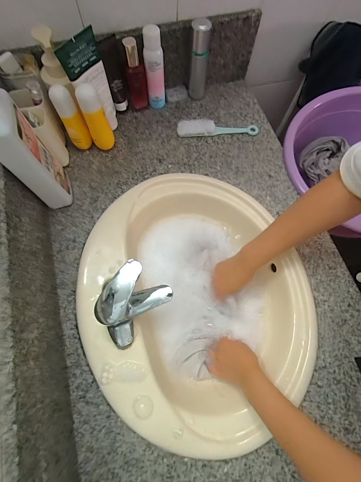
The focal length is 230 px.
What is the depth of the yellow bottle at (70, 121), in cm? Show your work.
Edge pixels: (54, 85), (87, 149)
Physical span parallel to the image plane ≈ 15.9 cm
Span in pixels = √((87 − 54)² + (149 − 85)²) = 72 px
Depth = focal length × physical span / span in pixels = 230 × 15.9 / 72 = 50.8 cm
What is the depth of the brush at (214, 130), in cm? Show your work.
Edge pixels: (176, 128), (257, 126)
Physical span parallel to the image plane ≈ 20.6 cm
Span in pixels = √((257 − 176)² + (128 − 126)²) = 81 px
Depth = focal length × physical span / span in pixels = 230 × 20.6 / 81 = 58.5 cm
